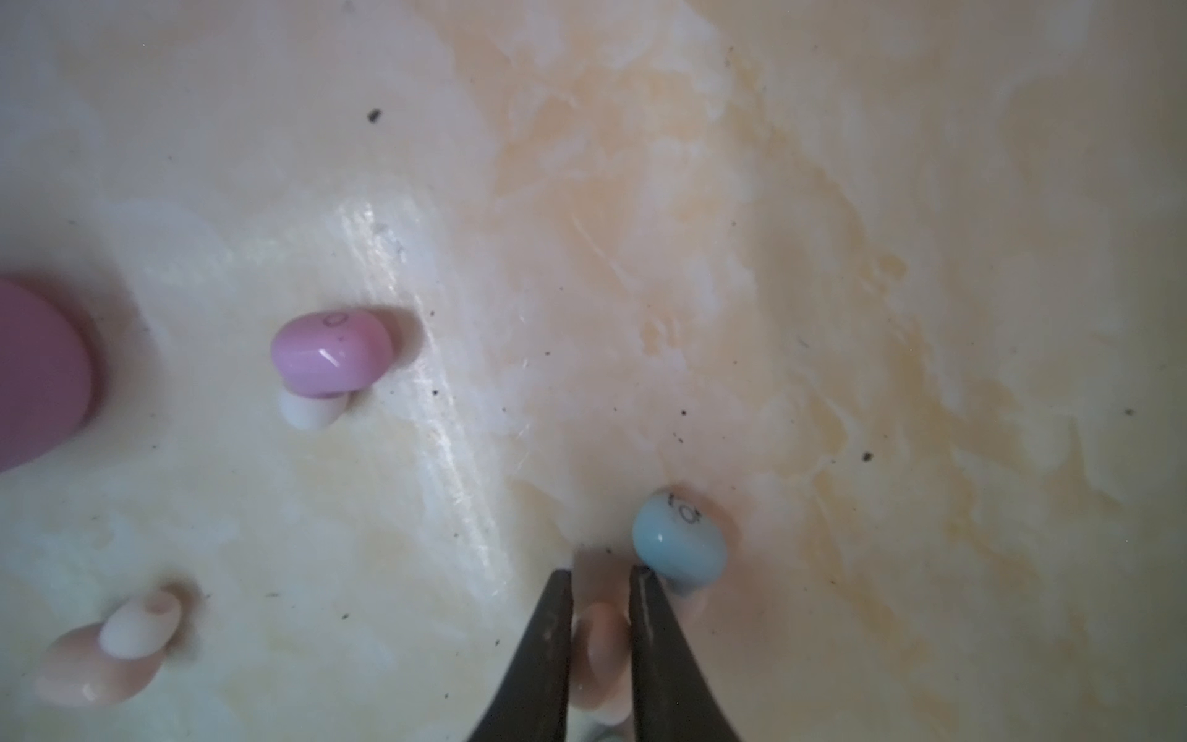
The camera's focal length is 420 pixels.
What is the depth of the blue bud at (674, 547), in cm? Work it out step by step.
True size ≈ 1.6 cm
Edge pixels: (653, 570), (705, 515)
Size in pixels = √((705 − 653)² + (570 − 515)²) = 76 px
Depth = focal length × true size / size in pixels = 420 × 1.6 / 76 = 8.8 cm
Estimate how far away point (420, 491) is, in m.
0.10
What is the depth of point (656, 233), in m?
0.09
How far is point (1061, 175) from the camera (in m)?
0.09
